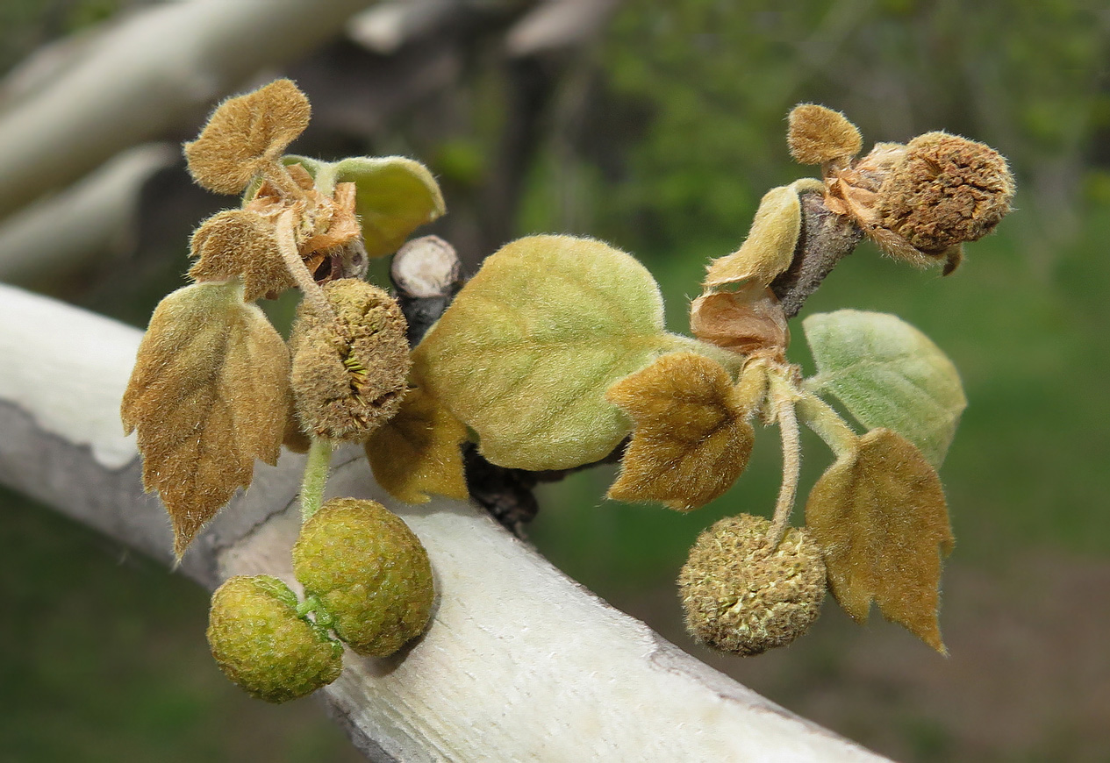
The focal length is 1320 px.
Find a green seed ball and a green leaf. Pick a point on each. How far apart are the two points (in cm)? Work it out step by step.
Green seed ball: at (365, 574), depth ≈ 7.6 cm
Green leaf: at (544, 349), depth ≈ 8.3 cm
Difference in the image plane ≈ 1.7 cm
Depth difference = 8.3 - 7.6 = 0.7 cm
Straight-line distance = √(difference in the image plane² + depth difference²) = √(1.7² + 0.7²) = 1.8 cm
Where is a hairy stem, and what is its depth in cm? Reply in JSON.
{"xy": [790, 458], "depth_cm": 7.8}
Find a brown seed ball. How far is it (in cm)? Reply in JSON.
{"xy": [348, 361], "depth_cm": 7.8}
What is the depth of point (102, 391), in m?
0.110
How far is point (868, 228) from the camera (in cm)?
8.2
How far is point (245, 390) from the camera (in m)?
0.081
